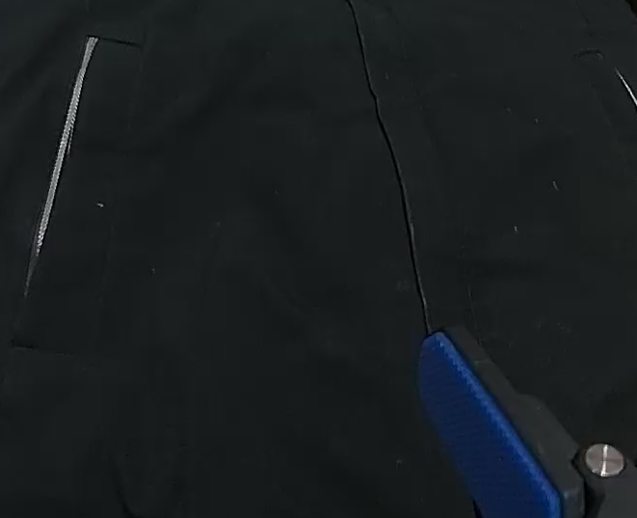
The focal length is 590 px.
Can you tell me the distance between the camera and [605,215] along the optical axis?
309 mm

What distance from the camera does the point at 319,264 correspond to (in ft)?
0.853

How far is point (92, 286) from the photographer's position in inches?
9.34

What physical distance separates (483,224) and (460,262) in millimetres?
27

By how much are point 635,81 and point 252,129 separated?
286 millimetres

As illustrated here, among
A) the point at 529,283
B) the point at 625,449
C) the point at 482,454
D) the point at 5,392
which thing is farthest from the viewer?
the point at 529,283

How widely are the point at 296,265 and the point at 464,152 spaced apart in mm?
113

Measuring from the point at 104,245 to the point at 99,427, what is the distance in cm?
8.3

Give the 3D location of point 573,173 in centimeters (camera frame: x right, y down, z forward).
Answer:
(14.9, -4.2, 31.7)

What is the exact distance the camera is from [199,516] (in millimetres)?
197

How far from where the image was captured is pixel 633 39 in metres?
0.405

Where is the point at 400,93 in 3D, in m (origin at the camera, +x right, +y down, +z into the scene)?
(0.047, -0.088, 0.316)

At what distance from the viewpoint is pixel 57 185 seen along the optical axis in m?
0.254

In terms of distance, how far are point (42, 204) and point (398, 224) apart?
0.164 metres

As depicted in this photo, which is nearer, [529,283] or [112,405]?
[112,405]

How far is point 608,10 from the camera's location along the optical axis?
0.417 meters

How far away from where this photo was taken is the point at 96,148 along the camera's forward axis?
26.8cm

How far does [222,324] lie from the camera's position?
0.240 m

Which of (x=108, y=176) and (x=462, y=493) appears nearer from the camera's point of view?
(x=462, y=493)

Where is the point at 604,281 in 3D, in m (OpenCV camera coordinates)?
(0.151, 0.017, 0.286)

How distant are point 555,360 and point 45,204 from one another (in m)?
0.244

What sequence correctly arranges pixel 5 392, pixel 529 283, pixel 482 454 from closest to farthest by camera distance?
1. pixel 482 454
2. pixel 5 392
3. pixel 529 283

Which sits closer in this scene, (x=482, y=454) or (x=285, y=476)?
(x=482, y=454)
